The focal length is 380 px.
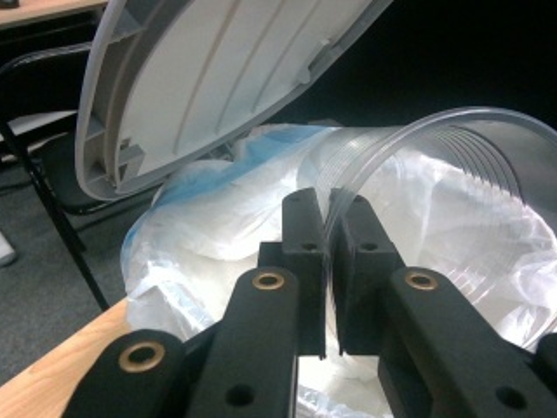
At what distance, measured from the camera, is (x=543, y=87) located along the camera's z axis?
1069 millimetres

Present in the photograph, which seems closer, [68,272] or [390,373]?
[390,373]

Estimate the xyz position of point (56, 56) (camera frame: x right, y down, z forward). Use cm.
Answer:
(-39.3, -27.0, 67.4)

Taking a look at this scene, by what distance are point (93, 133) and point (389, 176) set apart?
14.3 cm

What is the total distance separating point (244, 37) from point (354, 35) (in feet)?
0.336

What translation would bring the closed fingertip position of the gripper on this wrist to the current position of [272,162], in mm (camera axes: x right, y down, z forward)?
(-16, -37, 128)

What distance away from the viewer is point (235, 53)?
16.9 cm

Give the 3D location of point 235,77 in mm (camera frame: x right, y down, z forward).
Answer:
(-22, -67, 193)

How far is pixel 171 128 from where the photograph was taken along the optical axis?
188 mm

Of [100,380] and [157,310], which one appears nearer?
[100,380]

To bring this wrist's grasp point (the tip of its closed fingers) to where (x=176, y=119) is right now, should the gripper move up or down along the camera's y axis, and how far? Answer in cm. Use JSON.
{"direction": "up", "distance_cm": 5.1}

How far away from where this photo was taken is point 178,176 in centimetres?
22.4

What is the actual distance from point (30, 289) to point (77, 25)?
3.582 feet

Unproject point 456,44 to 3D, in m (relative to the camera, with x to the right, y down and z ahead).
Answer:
(0.544, -0.502, 1.133)

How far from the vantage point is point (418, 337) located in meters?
0.060

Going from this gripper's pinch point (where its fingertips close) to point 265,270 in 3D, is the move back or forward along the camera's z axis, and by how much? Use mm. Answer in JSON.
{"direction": "back", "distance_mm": 37}

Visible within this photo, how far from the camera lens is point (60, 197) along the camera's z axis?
0.912 metres

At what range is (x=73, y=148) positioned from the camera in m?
1.078

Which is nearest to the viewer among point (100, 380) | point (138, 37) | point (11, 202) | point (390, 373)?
point (100, 380)

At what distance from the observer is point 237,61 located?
17.8cm

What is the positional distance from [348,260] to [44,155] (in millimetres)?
1181

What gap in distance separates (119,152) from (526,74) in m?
1.269

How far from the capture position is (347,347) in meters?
0.084

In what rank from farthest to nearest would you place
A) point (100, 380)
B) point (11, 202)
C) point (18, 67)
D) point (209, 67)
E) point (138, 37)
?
point (11, 202) > point (18, 67) > point (209, 67) > point (138, 37) > point (100, 380)

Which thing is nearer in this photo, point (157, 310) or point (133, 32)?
point (133, 32)

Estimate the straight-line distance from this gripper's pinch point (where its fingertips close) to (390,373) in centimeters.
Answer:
4.8

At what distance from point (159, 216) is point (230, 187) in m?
0.048
